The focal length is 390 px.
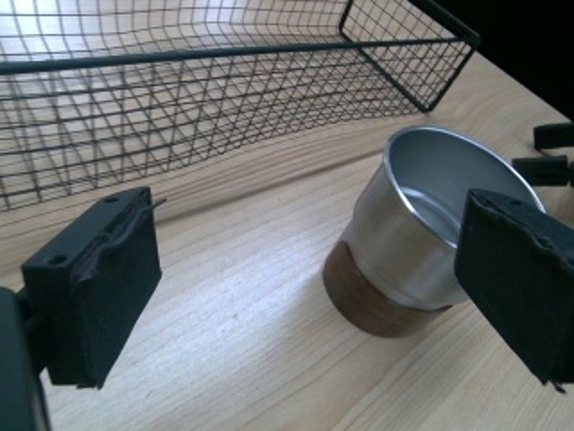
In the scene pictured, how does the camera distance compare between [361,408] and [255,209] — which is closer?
[361,408]

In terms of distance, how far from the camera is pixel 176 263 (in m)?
0.20

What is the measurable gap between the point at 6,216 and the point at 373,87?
1.042 feet

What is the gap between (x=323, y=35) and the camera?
41.3 centimetres

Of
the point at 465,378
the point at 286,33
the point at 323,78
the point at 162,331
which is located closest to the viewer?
the point at 162,331

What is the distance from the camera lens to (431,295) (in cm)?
16.7

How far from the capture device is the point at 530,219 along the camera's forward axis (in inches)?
3.28

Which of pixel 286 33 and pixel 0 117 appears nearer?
pixel 0 117

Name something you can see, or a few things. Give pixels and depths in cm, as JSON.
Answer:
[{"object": "cup", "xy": [418, 230], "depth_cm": 14.6}]

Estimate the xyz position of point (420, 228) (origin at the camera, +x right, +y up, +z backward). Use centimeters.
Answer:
(5.0, -0.5, -14.5)

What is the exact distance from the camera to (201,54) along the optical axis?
0.17 metres

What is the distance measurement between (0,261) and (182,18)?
266mm

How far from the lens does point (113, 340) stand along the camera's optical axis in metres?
0.08

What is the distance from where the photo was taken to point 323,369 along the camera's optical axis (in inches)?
7.33

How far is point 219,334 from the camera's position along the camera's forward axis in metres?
0.18

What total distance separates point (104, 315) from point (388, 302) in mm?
137

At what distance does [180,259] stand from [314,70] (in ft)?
0.79

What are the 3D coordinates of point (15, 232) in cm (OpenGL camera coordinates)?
(-12.9, -0.8, -18.1)
